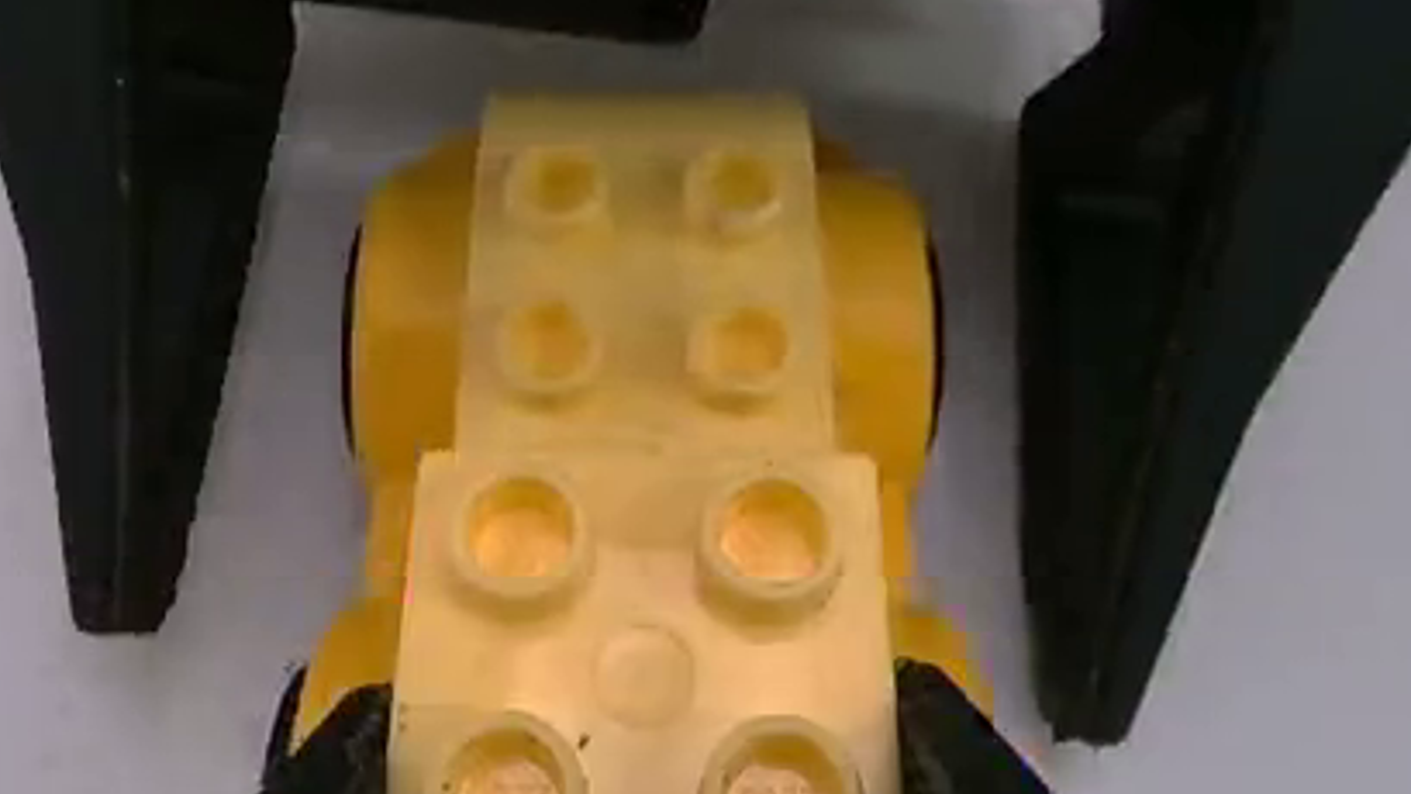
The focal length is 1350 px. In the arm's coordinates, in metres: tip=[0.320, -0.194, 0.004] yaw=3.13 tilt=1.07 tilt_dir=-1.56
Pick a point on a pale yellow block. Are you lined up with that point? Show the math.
Pale yellow block: at (643, 678)
Spot straight below the gripper: (643, 747)
Error right in the image ≈ 0.001 m
Error up in the image ≈ 0.001 m
Image right, in the arm's axes = (cos(yaw), sin(yaw)) = (cos(3.13), sin(3.13)) = (-1.000, 0.012)
Image up, in the arm's axes = (-sin(yaw), cos(yaw)) = (-0.012, -1.000)
Move = error right × image right + error up × image up = 0.001 × (-1.000, 0.012) + 0.001 × (-0.012, -1.000) = (-0.001, -0.001) m
Target = tip + move = (0.320, -0.194) + (-0.001, -0.001) = (0.319, -0.195) m
Length of the move = √((-0.001)² + (-0.001)²) = 0.001 m
Lined up (within 0.02 m)? 0.001 < 0.02, so yes
